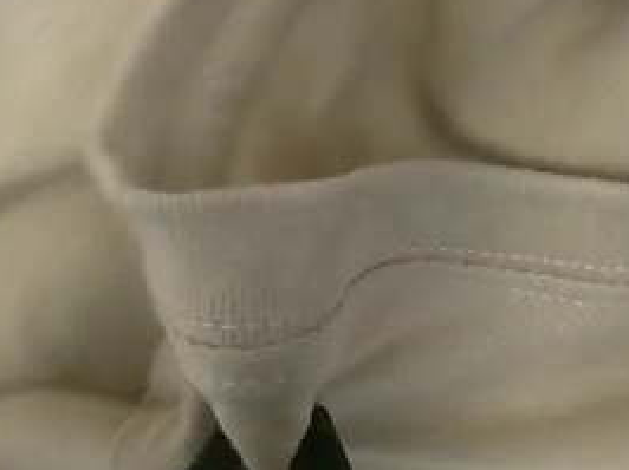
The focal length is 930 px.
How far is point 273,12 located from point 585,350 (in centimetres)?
7.6

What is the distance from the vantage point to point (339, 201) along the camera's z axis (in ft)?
0.459

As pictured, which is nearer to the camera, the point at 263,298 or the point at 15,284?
the point at 263,298

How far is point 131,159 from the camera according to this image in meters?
0.145

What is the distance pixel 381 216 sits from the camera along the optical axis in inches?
5.68

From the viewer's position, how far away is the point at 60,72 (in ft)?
0.483

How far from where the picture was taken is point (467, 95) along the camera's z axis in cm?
14.9

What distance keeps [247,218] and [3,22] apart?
0.052 metres

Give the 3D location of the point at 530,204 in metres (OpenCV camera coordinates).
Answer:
(0.034, -0.005, 0.146)

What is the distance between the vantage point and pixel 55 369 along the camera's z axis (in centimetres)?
16.6

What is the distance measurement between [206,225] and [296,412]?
0.031 metres

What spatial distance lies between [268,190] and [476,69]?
4.0 cm

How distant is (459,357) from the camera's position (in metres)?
0.154

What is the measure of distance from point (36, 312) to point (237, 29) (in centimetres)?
6.0

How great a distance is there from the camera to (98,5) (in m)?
0.146

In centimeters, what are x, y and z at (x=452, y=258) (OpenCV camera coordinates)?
(2.2, 0.4, 14.7)

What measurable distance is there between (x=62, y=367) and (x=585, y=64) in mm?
103

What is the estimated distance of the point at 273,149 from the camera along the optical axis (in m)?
0.151

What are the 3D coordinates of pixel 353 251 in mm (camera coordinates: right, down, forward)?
(6, 3, 143)
